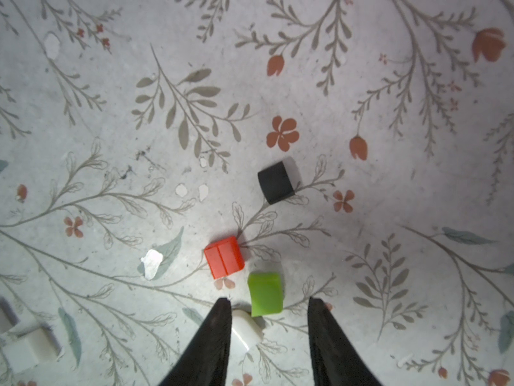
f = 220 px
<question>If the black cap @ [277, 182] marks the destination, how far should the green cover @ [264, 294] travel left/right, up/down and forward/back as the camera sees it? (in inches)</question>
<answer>Right: 0.2 inches / up: 2.1 inches / back: 0.2 inches</answer>
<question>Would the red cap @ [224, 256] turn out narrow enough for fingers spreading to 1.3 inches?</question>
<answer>Yes</answer>
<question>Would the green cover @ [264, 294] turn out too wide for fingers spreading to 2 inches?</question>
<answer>No</answer>
